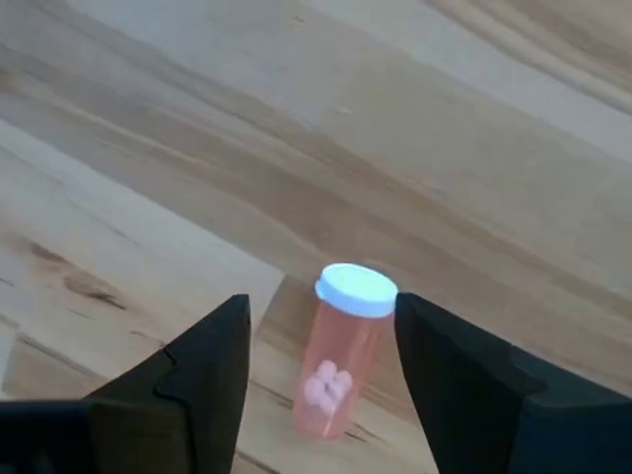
> If you stretched a string from the surface at <356, 99> straight to the surface at <32, 316>, how long would it be?
178 millimetres.
> how far the surface at <125, 171> from the surface at <231, 235>
51 millimetres.
> How far from the surface at <385, 448> is the surface at <244, 304>?
126 millimetres.
> The surface at <231, 235> — depth?
170 millimetres.
> Report the depth value at the surface at <356, 99>.
151 millimetres.
> Which of the surface at <385, 448> and the surface at <244, 304> is at the front, depth-wise?
The surface at <244, 304>.
